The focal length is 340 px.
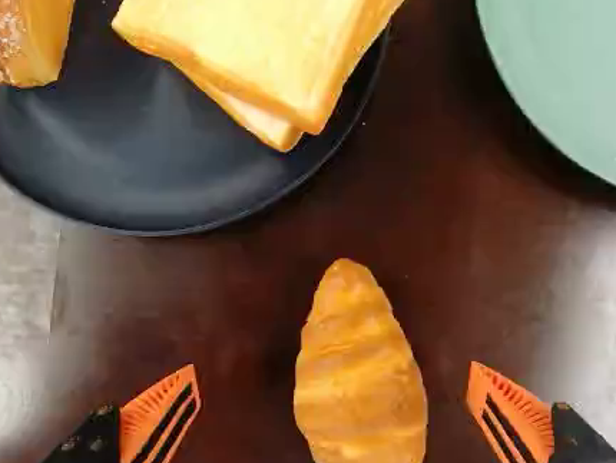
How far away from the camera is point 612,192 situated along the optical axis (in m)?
0.190

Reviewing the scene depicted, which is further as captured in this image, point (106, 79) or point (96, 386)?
point (106, 79)

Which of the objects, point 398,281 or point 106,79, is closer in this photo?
point 398,281

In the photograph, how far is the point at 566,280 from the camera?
0.608 feet

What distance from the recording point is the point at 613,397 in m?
0.173

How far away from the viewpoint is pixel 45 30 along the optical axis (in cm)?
20.4

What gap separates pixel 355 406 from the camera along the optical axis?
14.4 cm

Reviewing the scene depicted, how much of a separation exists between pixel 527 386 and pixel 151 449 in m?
0.197

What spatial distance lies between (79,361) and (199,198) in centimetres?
12.1

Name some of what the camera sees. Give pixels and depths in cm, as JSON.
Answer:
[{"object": "round black plate", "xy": [135, 162], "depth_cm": 21.2}, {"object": "square yellow bread slices", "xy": [277, 16], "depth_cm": 16.9}]

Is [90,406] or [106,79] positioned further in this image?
[106,79]

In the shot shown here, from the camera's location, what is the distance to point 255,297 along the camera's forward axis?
0.198m

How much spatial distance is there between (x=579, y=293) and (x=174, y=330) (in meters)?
0.237

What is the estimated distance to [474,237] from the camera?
0.634ft

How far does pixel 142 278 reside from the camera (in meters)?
0.205

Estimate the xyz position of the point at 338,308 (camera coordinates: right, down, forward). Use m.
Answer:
(0.015, 0.038, 0.164)

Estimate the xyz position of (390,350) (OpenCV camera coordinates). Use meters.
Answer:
(0.039, 0.057, 0.155)

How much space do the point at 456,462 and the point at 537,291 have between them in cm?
11.1
